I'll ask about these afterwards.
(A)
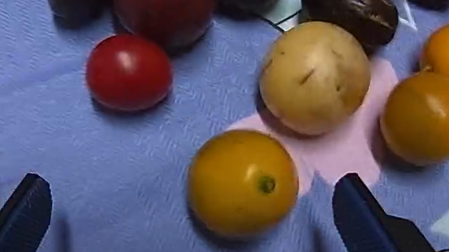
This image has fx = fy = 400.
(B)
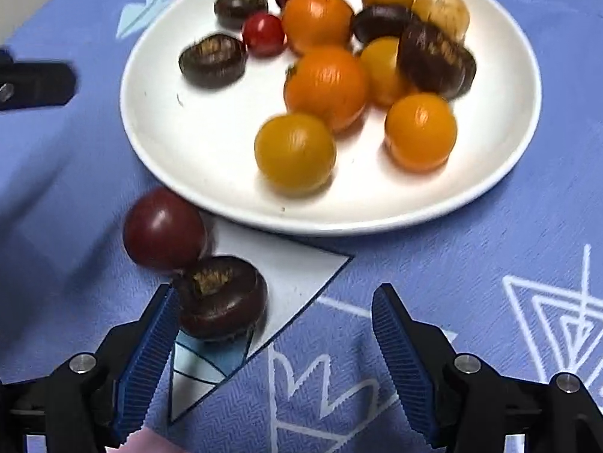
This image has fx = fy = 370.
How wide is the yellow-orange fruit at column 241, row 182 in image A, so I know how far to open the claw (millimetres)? 34
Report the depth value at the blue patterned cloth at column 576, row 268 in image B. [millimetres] 139
